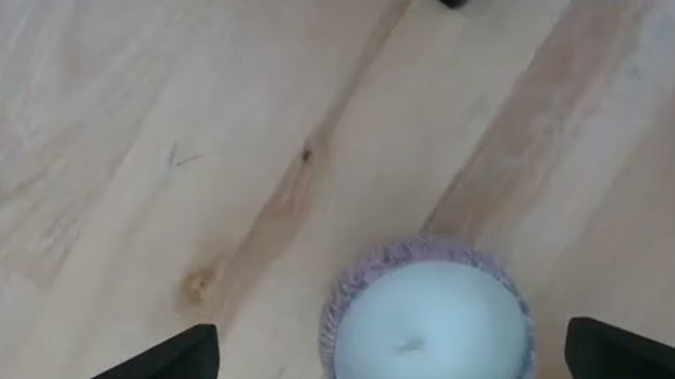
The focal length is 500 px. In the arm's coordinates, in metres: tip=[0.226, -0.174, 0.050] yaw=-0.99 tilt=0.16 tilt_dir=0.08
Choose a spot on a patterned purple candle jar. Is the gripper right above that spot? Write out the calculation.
Patterned purple candle jar: at (425, 331)
Going straight down, the gripper lands at: (372, 299)
Offset right in the picture ≈ 0.015 m
Offset up in the picture ≈ -0.008 m
Picture right, in the arm's axes = (cos(yaw), sin(yaw)) = (cos(-0.99), sin(-0.99)) = (0.549, -0.836)
Picture up, in the arm's axes = (-sin(yaw), cos(yaw)) = (0.836, 0.549)
Move = offset right × picture right + offset up × picture up = 0.015 × (0.549, -0.836) + (-0.008) × (0.836, 0.549) = (0.002, -0.017) m
Goal = tip + move = (0.226, -0.174) + (0.002, -0.017) = (0.228, -0.191) m
Length of the move = √(0.002² + (-0.017)²) = 0.017 m
Lined up (within 0.02 m)? 0.017 < 0.02, so yes
